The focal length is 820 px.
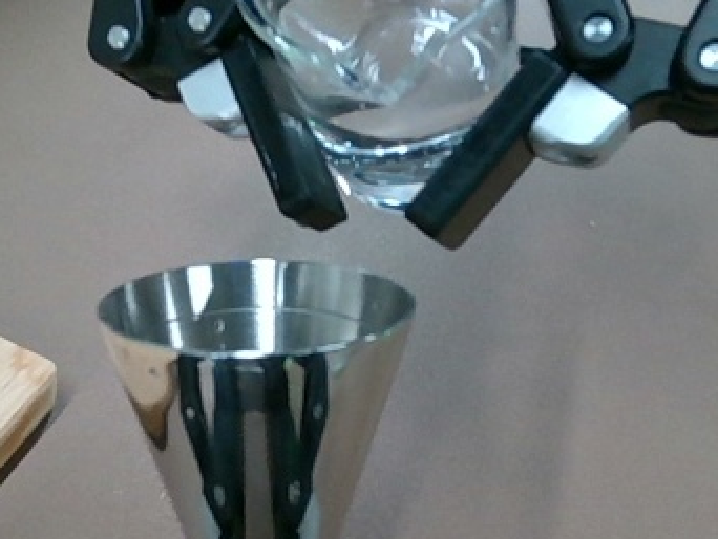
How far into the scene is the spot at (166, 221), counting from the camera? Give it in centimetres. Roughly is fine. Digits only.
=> 34
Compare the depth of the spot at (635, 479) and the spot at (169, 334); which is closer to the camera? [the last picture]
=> spot at (169, 334)
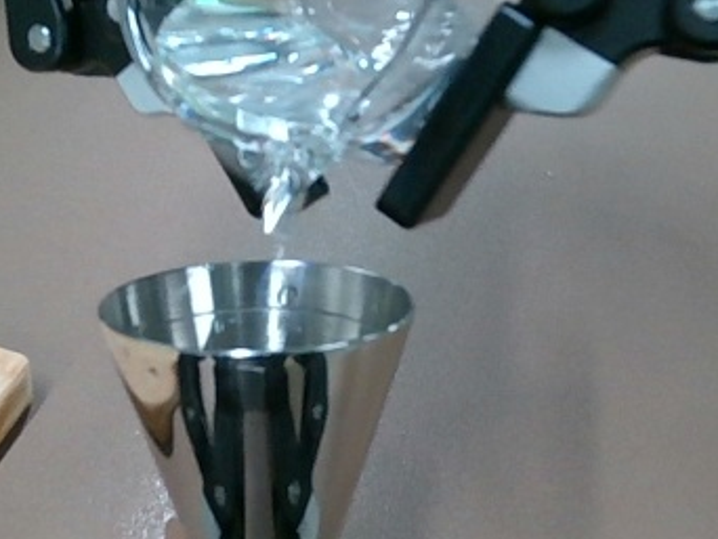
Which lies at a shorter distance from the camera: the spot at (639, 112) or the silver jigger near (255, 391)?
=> silver jigger near (255, 391)
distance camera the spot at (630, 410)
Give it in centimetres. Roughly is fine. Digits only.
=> 31
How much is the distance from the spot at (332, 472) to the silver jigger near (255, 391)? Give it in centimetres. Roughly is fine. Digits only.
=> 2
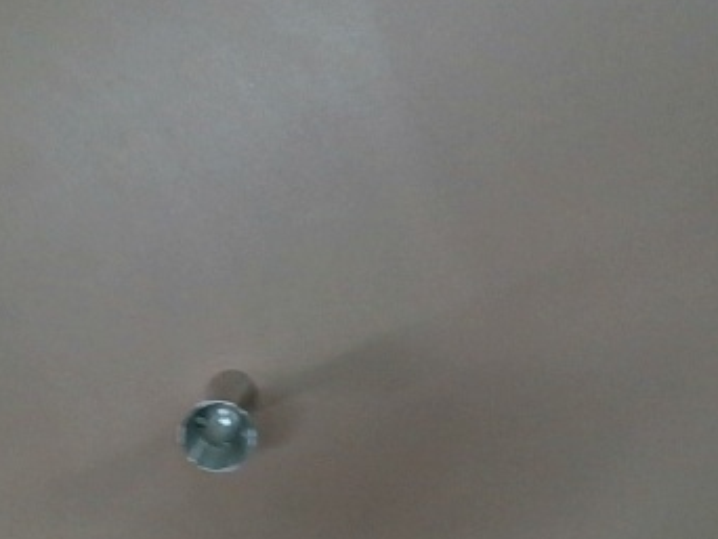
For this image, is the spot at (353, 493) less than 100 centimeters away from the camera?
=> Yep.
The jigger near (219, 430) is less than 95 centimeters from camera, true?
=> Yep.
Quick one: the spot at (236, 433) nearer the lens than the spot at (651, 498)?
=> Yep.
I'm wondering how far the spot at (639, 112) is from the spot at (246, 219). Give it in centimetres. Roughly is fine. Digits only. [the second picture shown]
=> 31
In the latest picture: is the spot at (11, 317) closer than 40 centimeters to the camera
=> Nope.
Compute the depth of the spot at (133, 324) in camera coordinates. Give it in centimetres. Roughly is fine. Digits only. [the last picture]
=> 63
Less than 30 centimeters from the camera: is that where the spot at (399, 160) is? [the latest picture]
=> Nope.
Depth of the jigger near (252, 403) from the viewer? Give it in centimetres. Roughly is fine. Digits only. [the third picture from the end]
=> 10
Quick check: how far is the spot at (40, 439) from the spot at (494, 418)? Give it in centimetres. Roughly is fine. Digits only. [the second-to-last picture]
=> 16
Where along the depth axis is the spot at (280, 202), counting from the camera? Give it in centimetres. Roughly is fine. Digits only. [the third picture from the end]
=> 18
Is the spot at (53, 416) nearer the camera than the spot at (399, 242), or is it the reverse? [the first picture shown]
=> spot at (53, 416)
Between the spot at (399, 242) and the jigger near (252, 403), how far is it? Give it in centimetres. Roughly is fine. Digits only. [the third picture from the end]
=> 28
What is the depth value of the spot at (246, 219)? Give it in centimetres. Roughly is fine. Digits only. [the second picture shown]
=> 36
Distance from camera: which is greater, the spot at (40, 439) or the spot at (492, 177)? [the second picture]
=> spot at (492, 177)
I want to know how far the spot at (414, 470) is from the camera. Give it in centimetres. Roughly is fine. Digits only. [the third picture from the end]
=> 28
